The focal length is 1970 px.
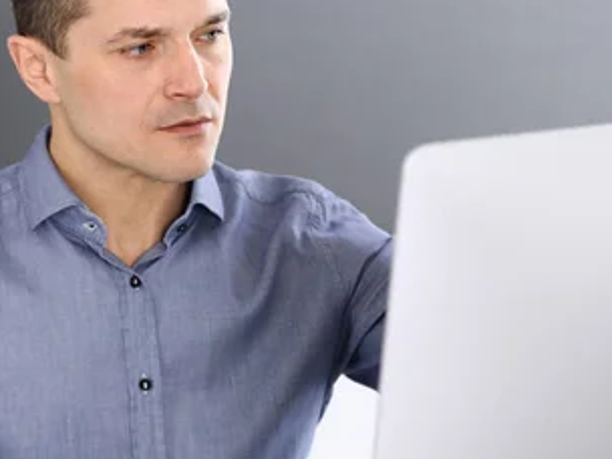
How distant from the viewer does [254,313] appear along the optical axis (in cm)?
224

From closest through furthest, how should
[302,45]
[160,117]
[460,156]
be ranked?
[460,156] → [160,117] → [302,45]

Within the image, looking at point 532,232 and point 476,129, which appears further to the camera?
point 476,129

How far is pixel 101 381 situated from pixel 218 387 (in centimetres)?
14

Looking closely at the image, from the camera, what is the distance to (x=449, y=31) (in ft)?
12.4

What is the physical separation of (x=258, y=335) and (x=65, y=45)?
393 millimetres

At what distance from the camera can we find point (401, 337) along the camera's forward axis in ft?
4.44

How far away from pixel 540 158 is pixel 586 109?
8.45ft

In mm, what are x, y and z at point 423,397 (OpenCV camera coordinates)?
(82, 117, 1367)

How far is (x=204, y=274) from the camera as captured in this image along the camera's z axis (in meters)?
2.22

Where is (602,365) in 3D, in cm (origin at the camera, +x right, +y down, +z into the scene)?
(22, 10, 143)

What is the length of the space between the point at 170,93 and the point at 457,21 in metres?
1.78

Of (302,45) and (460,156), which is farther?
(302,45)

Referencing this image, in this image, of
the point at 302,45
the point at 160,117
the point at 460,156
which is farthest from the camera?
the point at 302,45

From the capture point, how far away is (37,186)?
2.18m

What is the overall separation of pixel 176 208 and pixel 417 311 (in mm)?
901

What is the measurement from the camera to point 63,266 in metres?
2.17

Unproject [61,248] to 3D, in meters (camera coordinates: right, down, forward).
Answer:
(-0.27, 0.02, 2.18)

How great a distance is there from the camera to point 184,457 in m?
2.18

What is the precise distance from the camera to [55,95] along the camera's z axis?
221 cm

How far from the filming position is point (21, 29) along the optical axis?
88.4 inches

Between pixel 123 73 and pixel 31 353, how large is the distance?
1.05 feet

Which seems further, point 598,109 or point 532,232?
point 598,109
